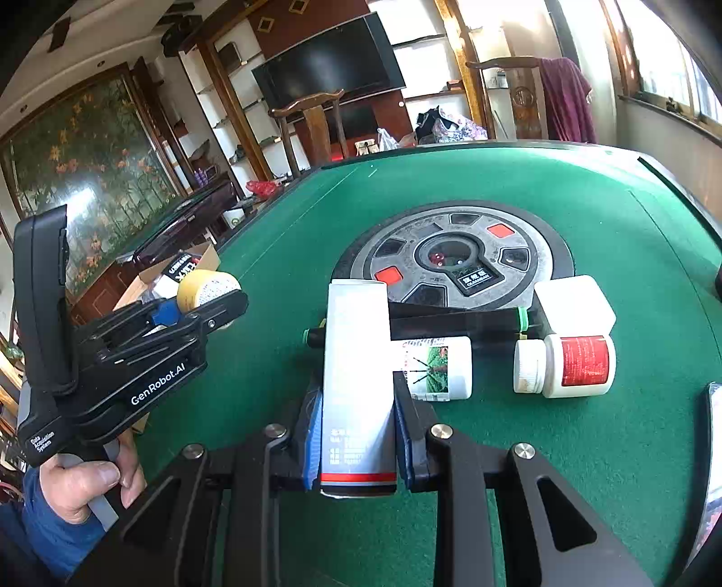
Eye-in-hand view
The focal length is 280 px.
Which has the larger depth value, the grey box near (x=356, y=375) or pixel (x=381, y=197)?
pixel (x=381, y=197)
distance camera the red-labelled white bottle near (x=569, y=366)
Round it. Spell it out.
eleven centimetres
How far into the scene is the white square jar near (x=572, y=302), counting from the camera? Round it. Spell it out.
thirteen centimetres
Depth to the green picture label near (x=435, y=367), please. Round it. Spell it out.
thirteen centimetres
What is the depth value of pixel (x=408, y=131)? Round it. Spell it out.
one hundred ninety centimetres
